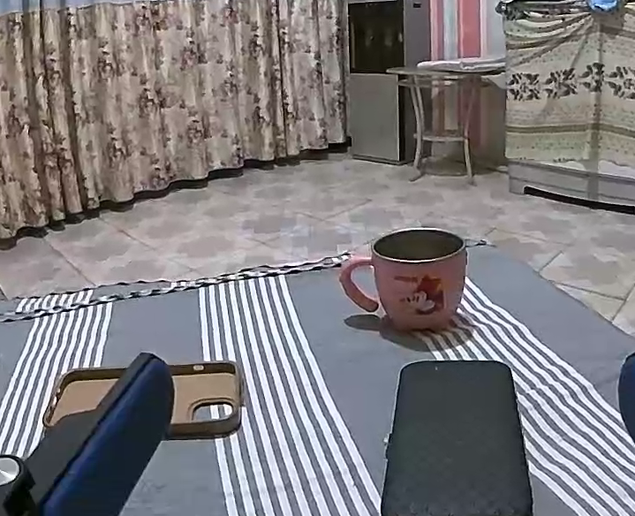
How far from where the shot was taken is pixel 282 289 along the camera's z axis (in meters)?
0.538

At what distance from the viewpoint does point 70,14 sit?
2028 mm

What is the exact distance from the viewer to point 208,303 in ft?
1.698

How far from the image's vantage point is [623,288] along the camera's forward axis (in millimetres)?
1413

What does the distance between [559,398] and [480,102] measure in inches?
98.81

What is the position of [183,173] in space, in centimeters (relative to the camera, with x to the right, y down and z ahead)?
(-68.7, -41.5, 269.4)

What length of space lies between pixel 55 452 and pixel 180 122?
2691 millimetres

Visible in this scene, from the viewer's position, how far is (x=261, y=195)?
8.350ft

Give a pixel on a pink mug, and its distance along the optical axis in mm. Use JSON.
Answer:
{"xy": [419, 280], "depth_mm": 421}

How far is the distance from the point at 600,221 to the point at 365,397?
6.133 ft

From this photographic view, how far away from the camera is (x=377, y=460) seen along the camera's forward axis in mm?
317

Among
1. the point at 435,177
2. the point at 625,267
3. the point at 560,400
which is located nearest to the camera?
the point at 560,400

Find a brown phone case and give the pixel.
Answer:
(92, 394)

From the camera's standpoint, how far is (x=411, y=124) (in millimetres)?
2842

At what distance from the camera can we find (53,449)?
0.262 feet

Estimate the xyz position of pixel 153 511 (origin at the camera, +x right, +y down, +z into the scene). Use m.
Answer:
(-0.099, 0.148, 0.286)

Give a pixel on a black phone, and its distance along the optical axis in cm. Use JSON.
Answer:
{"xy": [455, 452], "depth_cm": 29.2}

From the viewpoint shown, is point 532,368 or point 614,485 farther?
point 532,368

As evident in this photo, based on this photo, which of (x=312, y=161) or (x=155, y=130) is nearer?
(x=155, y=130)

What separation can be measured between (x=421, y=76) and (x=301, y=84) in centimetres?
69.2
